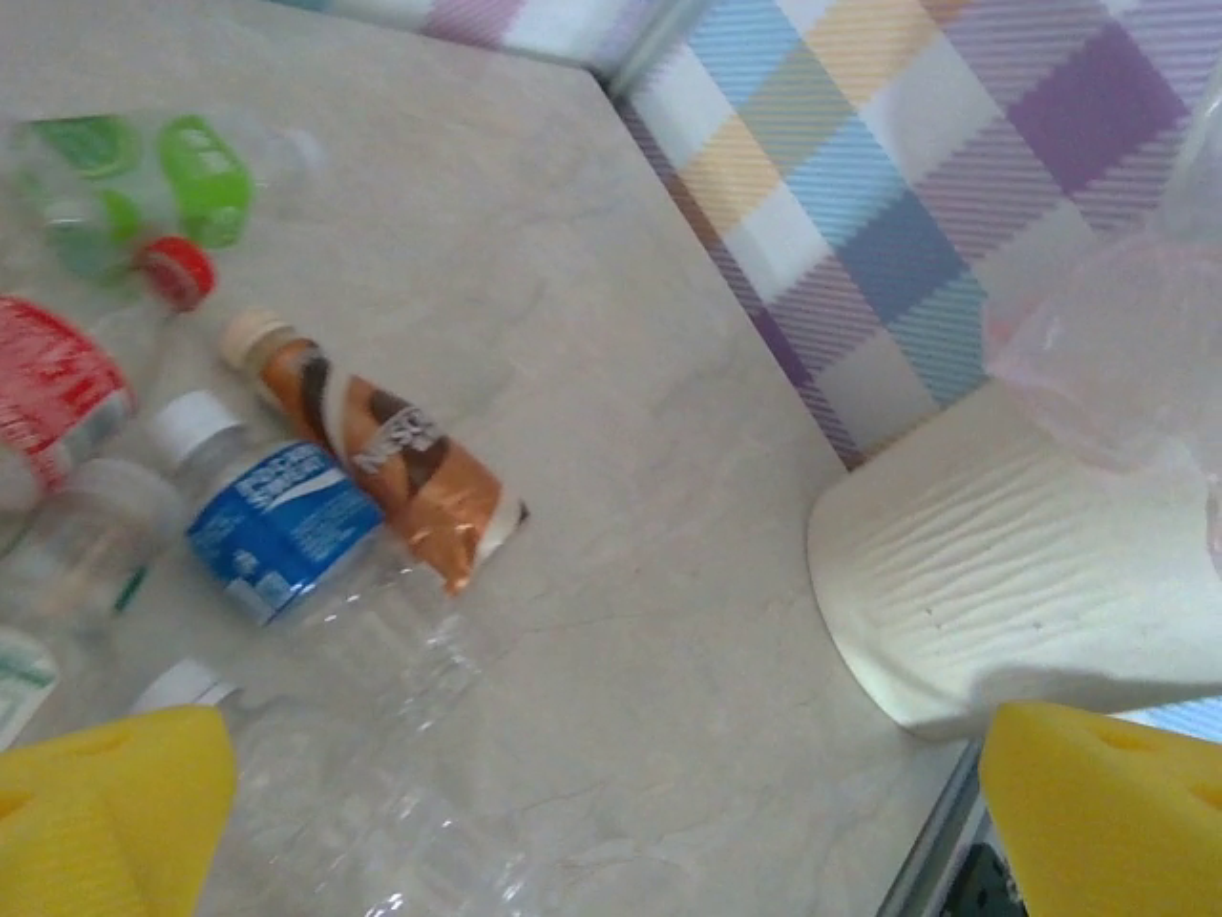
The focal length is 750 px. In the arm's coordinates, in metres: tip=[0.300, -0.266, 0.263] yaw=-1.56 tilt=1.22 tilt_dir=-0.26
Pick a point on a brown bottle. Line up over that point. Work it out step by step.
Brown bottle: pixel (382, 459)
Where the gripper would land: below the picture
Offset right in the picture ~ 0.018 m
Offset up in the picture ~ 0.174 m
Picture right, in the arm's axes = (cos(yaw), sin(yaw)) = (cos(-1.56), sin(-1.56)) = (0.011, -1.000)
Picture up, in the arm's axes = (-sin(yaw), cos(yaw)) = (1.000, 0.011)
Move = offset right * picture right + offset up * picture up = 0.018 * (0.011, -1.000) + 0.174 * (1.000, 0.011) = (0.174, -0.016) m
New position = tip + move = (0.300, -0.266) + (0.174, -0.016) = (0.474, -0.282) m
Distance to move = sqrt(0.174**2 + (-0.016)**2) = 0.175 m
Already lined up (within 0.02 m)? 0.175 >= 0.02, so no
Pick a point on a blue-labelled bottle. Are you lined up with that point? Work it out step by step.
Blue-labelled bottle: pixel (283, 532)
Where the gripper would land: below the picture
Offset right in the picture ~ -0.014 m
Offset up in the picture ~ 0.121 m
Picture right, in the arm's axes = (cos(yaw), sin(yaw)) = (cos(-1.56), sin(-1.56)) = (0.011, -1.000)
Picture up, in the arm's axes = (-sin(yaw), cos(yaw)) = (1.000, 0.011)
Move = offset right * picture right + offset up * picture up = -0.014 * (0.011, -1.000) + 0.121 * (1.000, 0.011) = (0.121, 0.015) m
New position = tip + move = (0.300, -0.266) + (0.121, 0.015) = (0.421, -0.251) m
Distance to move = sqrt(0.121**2 + 0.015**2) = 0.122 m
Lined up (within 0.02 m)? 0.122 >= 0.02, so no
